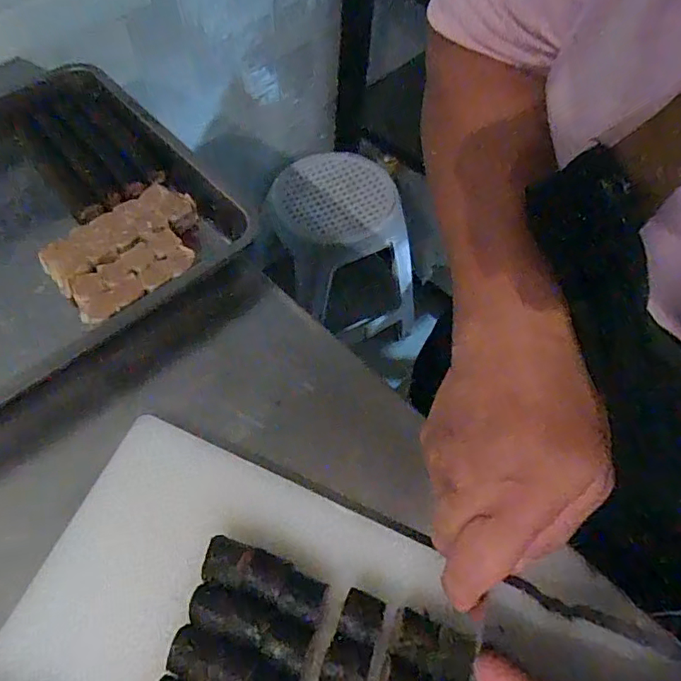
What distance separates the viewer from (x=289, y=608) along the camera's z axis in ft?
1.135

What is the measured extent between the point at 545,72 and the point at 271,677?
0.367 meters

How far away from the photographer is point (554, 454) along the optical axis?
10.31 inches

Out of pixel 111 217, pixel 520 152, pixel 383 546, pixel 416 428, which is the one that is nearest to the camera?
pixel 520 152

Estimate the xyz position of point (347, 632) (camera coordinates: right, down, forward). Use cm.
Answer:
(0.2, 18.6, 34.2)

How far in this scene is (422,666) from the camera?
0.333 m

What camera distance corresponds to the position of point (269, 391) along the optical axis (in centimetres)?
47.1

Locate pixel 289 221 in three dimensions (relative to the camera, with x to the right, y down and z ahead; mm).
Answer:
(-49, -109, 465)

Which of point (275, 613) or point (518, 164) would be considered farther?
point (275, 613)

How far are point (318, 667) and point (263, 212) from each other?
0.349m

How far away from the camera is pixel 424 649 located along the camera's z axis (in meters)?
0.338

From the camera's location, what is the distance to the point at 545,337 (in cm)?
28.2

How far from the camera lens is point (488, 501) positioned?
263 mm

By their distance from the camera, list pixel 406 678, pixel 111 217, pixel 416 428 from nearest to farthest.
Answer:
pixel 406 678 < pixel 416 428 < pixel 111 217

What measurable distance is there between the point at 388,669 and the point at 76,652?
20.8 centimetres

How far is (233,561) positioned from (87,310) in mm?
254

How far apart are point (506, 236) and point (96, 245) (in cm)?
38.3

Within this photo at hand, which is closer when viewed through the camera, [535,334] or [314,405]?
[535,334]

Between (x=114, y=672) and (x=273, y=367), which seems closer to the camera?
(x=114, y=672)

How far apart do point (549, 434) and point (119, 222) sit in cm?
43.2

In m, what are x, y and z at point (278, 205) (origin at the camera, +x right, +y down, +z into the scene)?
(-0.057, -0.122, 0.457)

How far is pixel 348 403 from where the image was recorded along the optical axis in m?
0.466

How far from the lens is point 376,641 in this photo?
34.0 cm
